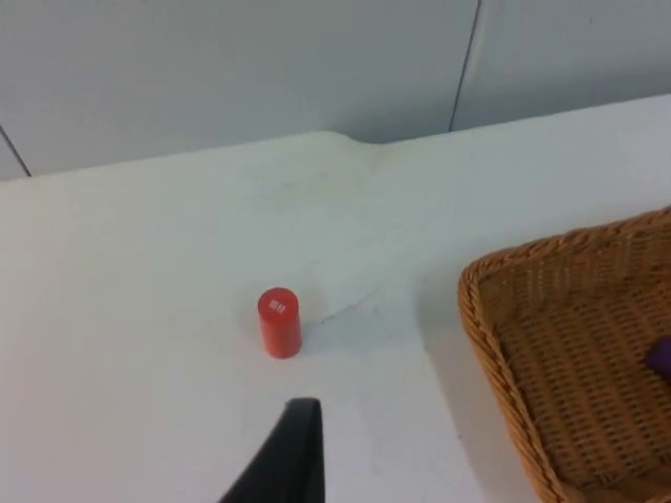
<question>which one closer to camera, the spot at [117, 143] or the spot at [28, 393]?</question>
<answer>The spot at [28, 393]</answer>
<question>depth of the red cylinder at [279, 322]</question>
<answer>Around 45.3 centimetres</answer>
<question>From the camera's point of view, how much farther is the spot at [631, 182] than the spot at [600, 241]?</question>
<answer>Around 10.7 centimetres</answer>
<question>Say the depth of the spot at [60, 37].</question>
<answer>Around 48.2 centimetres</answer>
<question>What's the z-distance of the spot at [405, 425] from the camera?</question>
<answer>Around 47.2 centimetres</answer>
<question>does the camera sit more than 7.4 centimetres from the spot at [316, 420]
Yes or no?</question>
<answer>Yes</answer>
